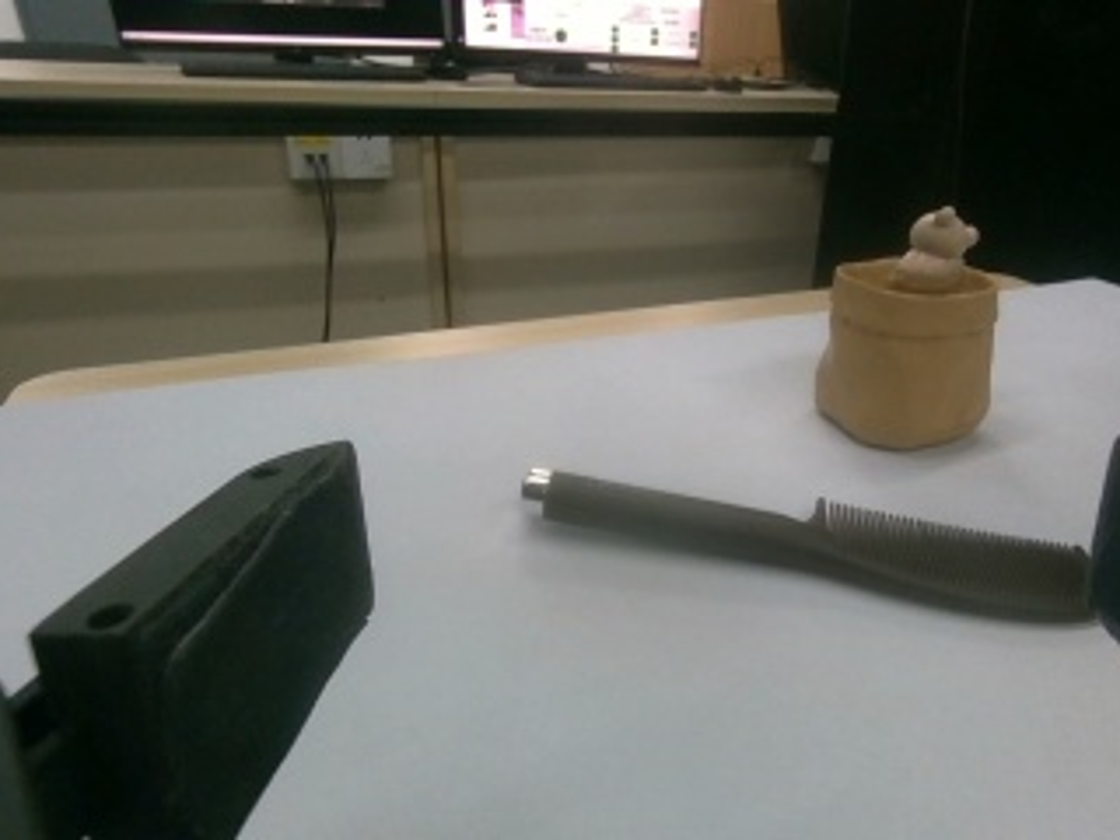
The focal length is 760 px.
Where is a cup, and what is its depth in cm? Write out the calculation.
Position in the image: (904, 351)
Opposite edges: (826, 348), (993, 363)
Span in the image = sqrt((993 - 826)^2 + (363 - 348)^2) = 168 px
Physical span ≈ 8.0 cm
Distance = focal length * physical span / span in the image = 760 * 8.0 / 168 = 36.2 cm
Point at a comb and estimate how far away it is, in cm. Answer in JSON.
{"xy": [820, 540], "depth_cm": 27.7}
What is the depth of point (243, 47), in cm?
148.5
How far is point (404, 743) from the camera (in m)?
0.205
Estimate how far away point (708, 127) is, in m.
1.312
